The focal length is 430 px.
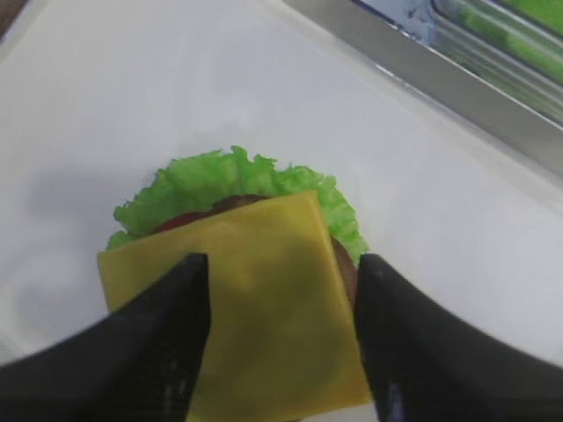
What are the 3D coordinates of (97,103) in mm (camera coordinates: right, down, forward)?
(-100, -51, 232)

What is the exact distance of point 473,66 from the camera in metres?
0.175

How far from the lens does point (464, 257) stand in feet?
0.636

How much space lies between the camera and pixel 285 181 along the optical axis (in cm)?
18.5

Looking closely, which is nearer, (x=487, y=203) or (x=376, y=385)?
(x=376, y=385)

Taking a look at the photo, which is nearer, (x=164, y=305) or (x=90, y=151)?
(x=164, y=305)

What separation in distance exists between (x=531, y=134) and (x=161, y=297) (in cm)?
16.6

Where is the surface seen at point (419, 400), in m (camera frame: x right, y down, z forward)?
(0.022, 0.033, 0.071)

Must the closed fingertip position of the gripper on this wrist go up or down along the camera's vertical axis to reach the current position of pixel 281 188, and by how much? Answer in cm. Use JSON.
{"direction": "up", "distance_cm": 2.9}

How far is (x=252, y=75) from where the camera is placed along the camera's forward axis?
220 millimetres

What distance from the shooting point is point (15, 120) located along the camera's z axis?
0.238 meters

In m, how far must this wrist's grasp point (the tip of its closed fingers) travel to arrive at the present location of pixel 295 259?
0.032

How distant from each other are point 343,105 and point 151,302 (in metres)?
0.150

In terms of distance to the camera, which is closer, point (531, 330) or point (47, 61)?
point (531, 330)

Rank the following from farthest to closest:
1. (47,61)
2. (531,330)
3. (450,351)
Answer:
(47,61), (531,330), (450,351)

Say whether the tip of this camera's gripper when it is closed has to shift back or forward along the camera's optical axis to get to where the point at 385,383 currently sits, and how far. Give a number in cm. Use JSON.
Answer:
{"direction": "back", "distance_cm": 3.0}

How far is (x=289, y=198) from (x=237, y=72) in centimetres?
9.4

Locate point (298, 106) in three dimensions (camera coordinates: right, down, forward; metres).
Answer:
(0.007, -0.045, 0.214)

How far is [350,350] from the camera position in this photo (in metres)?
0.148

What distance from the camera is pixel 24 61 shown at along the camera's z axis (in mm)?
240

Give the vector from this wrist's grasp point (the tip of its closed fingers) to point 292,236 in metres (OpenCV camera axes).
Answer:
(0.004, -0.011, 0.032)

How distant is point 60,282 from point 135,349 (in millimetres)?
183

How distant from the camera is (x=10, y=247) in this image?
0.232 metres

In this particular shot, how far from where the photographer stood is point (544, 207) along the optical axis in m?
0.190

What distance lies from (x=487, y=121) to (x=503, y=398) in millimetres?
165

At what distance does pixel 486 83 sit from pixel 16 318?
255mm

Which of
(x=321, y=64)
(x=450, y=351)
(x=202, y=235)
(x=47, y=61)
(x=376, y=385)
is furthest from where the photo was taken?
(x=47, y=61)
